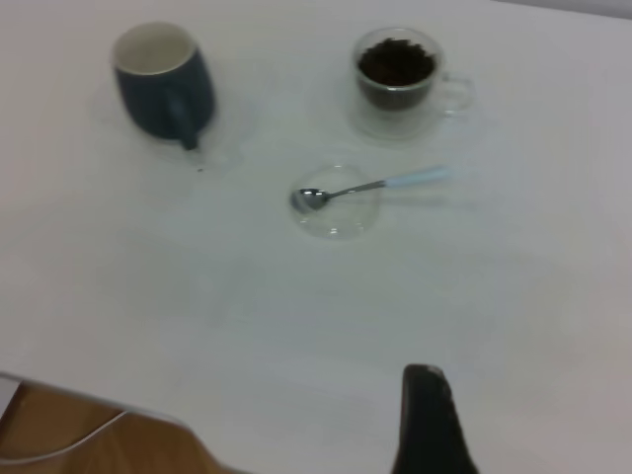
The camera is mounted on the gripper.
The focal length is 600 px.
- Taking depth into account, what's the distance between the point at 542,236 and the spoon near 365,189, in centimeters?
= 16.2
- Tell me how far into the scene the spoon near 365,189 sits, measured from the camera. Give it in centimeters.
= 56.6
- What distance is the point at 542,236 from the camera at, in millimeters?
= 533
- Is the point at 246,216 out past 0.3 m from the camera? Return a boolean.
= true
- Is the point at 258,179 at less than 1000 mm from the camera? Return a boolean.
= true
